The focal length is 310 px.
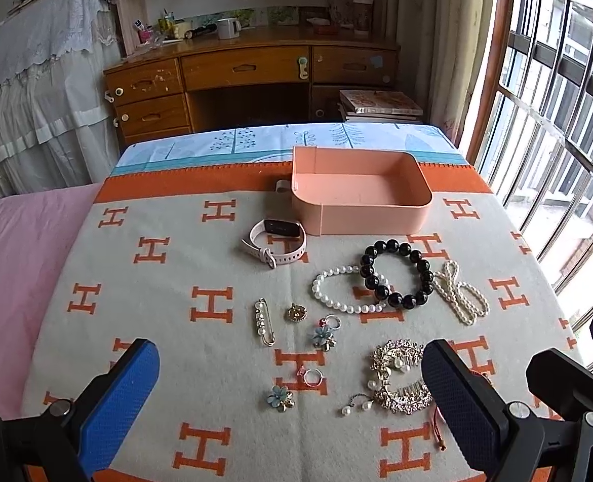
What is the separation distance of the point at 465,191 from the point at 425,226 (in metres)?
0.127

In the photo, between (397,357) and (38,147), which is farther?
(38,147)

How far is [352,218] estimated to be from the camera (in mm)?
362

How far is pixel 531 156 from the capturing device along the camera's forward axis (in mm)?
709

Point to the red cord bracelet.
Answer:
(438, 434)

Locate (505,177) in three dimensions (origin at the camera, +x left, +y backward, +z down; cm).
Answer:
(-70.6, -86.8, -22.2)

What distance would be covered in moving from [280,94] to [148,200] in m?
1.175

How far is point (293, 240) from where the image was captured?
378 mm

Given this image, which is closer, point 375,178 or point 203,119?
point 375,178

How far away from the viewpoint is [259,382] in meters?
0.259

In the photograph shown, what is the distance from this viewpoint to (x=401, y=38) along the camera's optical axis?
99.6cm

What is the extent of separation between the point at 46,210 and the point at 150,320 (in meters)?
0.647

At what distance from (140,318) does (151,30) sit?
1552mm

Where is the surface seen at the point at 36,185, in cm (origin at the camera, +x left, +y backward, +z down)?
(131.3, -115.6, -30.0)

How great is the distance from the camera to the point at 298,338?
0.289 metres

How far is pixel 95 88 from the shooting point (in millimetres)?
1046

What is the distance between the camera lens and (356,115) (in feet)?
3.092

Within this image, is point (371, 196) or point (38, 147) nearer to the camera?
point (371, 196)
